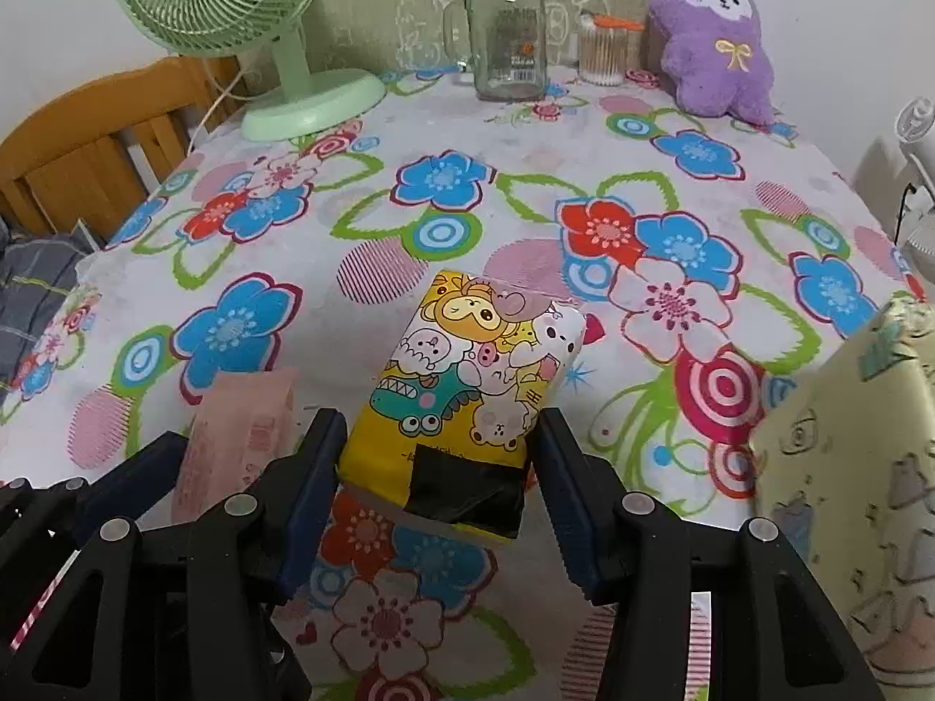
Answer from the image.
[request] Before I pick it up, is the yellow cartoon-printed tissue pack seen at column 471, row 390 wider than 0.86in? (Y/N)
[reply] Y.
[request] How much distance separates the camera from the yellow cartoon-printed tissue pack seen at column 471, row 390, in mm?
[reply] 115mm.
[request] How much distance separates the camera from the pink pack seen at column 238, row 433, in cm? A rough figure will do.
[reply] 14cm.
